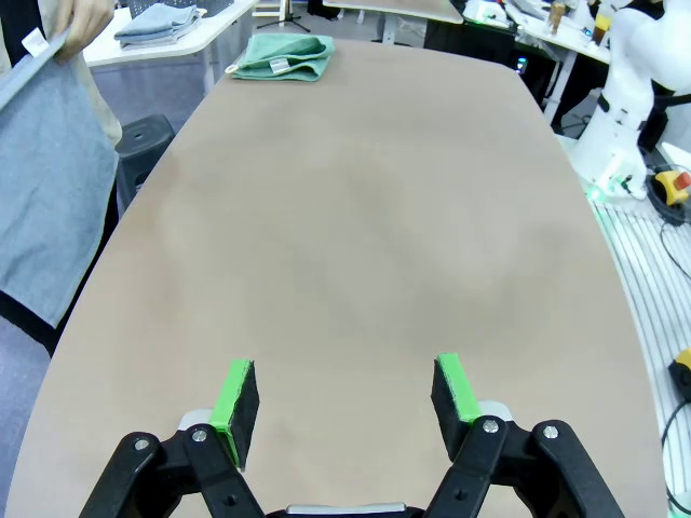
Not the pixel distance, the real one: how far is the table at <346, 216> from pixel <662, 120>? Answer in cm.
338.4

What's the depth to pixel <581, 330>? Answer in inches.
13.7

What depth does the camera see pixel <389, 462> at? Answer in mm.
269

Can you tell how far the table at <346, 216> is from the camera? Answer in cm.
42.4

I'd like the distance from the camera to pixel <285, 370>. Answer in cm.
31.1

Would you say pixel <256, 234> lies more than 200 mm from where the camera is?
Yep.

